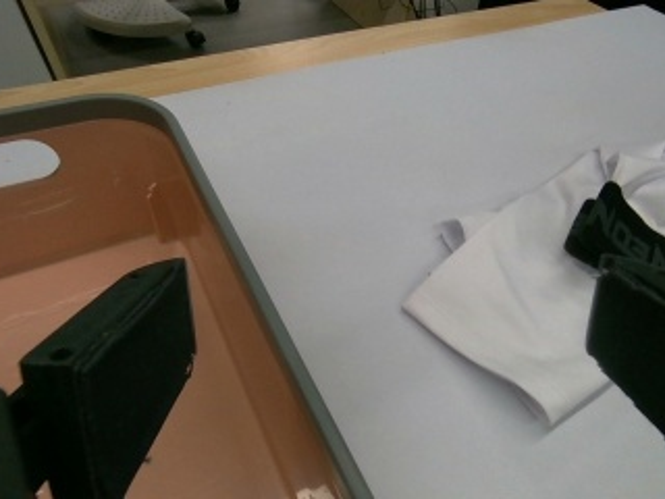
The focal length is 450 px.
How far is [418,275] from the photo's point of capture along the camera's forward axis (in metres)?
0.266

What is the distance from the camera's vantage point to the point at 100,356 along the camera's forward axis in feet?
0.206

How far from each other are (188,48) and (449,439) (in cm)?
177.6

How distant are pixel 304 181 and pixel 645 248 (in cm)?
21.1

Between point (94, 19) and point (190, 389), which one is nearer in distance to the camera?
point (190, 389)

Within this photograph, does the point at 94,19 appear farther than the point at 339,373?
Yes

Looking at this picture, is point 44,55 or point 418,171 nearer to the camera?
point 418,171

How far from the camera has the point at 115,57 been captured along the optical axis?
1.598m

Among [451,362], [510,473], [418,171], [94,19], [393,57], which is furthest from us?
[94,19]

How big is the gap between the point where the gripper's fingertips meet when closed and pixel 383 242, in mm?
170

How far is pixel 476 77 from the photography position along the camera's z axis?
42.5cm

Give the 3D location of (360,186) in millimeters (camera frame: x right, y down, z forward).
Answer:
(20, -44, 316)

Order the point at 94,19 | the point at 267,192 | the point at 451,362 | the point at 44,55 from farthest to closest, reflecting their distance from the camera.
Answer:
the point at 94,19
the point at 44,55
the point at 267,192
the point at 451,362

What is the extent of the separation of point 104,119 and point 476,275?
0.212 metres

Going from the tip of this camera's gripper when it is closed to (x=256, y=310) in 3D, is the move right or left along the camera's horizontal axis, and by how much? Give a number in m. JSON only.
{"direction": "left", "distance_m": 0.036}

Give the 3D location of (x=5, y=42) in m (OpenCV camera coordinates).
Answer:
(-0.813, -0.514, 1.128)

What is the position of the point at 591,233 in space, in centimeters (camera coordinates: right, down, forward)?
(13.9, -0.8, 23.8)

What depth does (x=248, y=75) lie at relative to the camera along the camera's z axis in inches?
17.41

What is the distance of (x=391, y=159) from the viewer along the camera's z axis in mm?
337

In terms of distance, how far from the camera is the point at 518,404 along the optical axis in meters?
0.217

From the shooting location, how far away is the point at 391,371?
226mm

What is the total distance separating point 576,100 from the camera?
40.7 centimetres

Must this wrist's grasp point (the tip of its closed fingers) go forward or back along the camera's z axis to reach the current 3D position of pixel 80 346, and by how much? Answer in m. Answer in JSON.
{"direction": "back", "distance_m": 0.051}

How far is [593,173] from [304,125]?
8.71 inches

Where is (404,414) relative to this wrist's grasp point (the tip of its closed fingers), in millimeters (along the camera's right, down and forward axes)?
(22, 70, 98)

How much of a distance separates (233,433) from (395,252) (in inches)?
5.45

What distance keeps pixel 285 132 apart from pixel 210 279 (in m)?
0.165
